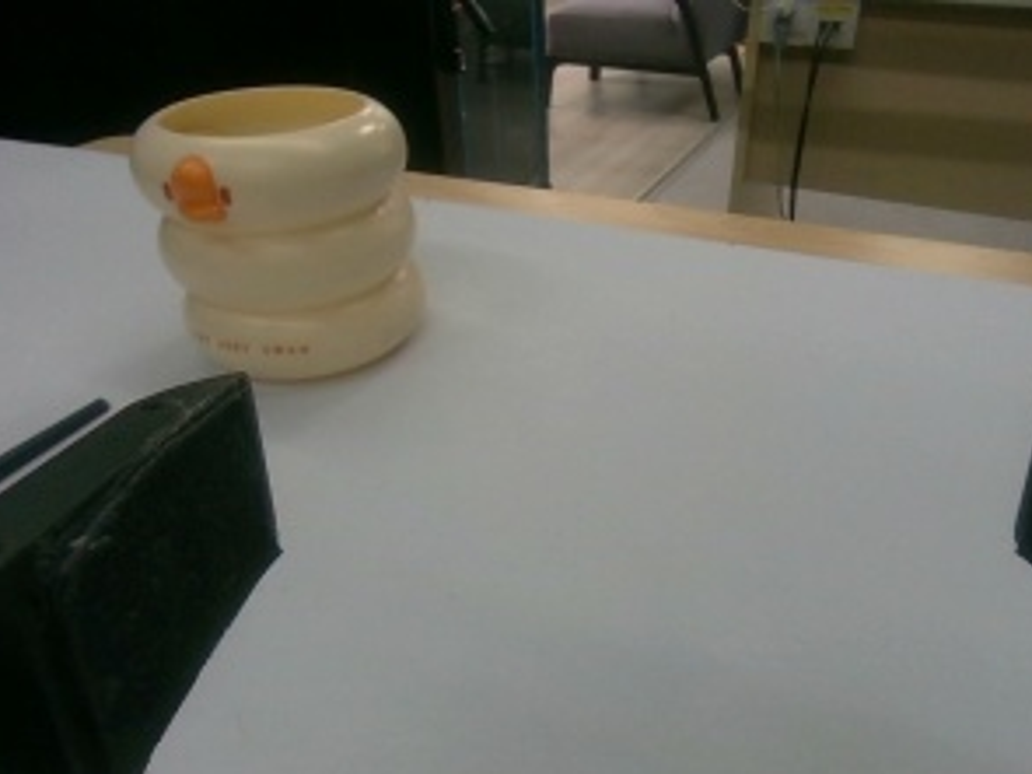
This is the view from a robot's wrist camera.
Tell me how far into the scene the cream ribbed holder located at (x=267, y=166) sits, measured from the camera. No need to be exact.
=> 265 millimeters
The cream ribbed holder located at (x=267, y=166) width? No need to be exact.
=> 97 millimeters
